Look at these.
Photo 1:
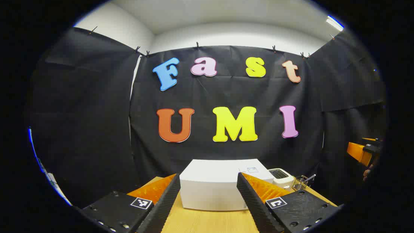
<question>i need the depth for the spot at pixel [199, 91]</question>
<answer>~92.3 cm</answer>
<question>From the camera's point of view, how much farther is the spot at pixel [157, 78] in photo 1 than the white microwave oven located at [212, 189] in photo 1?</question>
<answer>~58.0 cm</answer>
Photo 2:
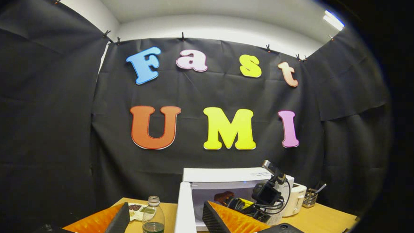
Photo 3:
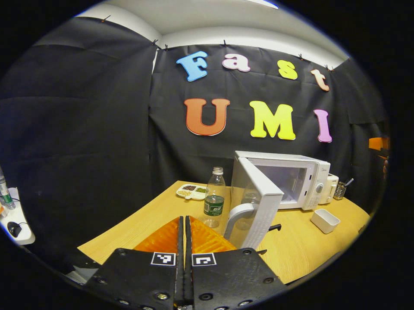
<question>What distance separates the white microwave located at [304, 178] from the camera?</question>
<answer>~43.9 cm</answer>
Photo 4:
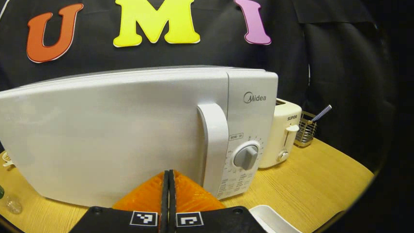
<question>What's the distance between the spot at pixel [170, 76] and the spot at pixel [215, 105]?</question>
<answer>~5.2 cm</answer>
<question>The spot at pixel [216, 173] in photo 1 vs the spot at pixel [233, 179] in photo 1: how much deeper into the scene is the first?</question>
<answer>~7.3 cm</answer>
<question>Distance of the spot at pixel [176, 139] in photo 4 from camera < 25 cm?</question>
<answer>yes</answer>
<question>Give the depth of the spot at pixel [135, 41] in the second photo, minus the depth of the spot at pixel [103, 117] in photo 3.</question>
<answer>45.9 cm</answer>
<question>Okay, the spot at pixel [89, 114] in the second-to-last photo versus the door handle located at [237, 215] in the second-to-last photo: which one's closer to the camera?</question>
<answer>the door handle located at [237, 215] in the second-to-last photo</answer>
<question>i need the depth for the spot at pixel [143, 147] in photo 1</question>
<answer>~84.8 cm</answer>
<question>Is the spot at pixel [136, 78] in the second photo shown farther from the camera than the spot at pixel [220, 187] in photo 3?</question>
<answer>yes</answer>
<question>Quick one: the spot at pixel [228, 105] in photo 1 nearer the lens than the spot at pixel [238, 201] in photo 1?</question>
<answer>no</answer>
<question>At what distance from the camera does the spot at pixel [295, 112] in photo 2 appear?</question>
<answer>~100.8 cm</answer>
